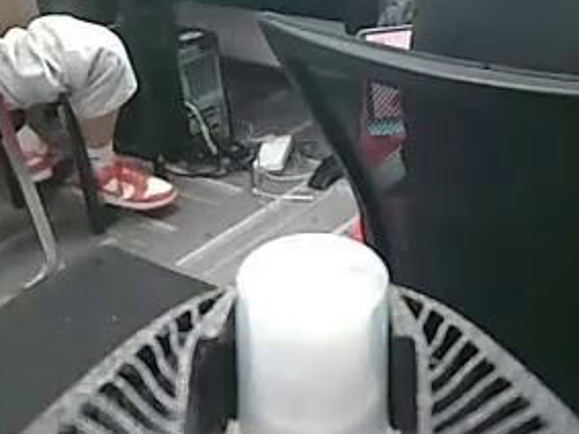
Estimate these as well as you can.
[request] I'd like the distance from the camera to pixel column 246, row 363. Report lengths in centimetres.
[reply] 12.6
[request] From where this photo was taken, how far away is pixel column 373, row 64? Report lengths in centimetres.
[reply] 70.4
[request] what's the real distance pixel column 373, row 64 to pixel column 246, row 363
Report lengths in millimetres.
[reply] 598
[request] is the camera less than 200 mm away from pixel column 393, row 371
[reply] yes
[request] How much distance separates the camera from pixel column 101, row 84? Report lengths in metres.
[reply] 2.016
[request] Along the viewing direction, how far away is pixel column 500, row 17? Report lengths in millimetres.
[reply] 741
